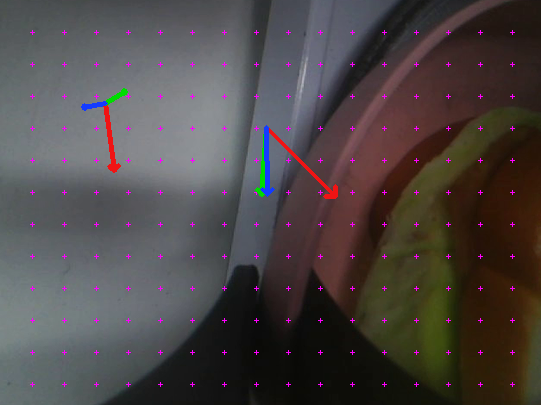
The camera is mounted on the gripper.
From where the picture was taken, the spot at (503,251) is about eleven centimetres away.
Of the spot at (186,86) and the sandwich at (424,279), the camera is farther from the spot at (186,86).
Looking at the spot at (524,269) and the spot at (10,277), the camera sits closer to the spot at (524,269).
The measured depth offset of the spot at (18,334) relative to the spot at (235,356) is eight centimetres.
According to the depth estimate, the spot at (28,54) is fourteen centimetres from the camera.
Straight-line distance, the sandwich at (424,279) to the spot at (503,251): two centimetres.
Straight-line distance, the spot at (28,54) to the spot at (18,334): ten centimetres.
